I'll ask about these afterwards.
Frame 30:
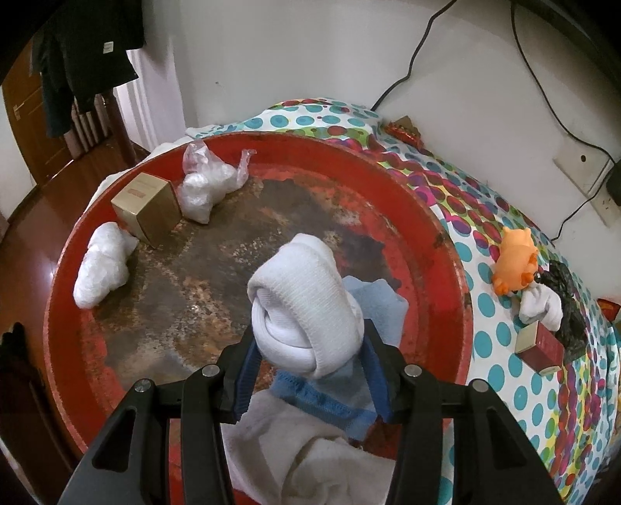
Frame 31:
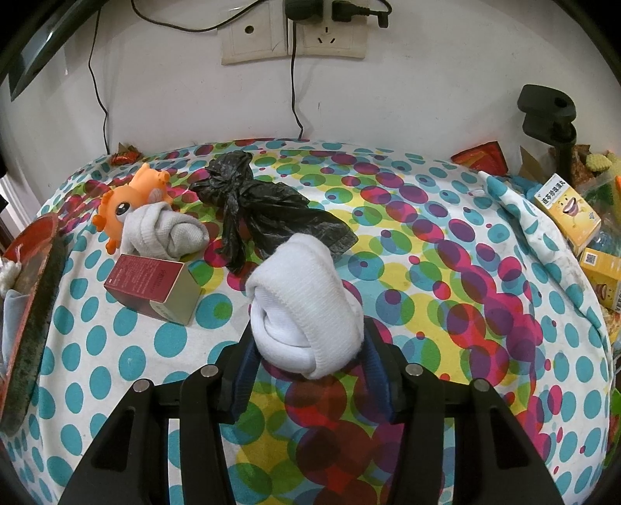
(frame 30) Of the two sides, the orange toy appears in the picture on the right.
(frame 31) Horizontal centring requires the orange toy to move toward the right.
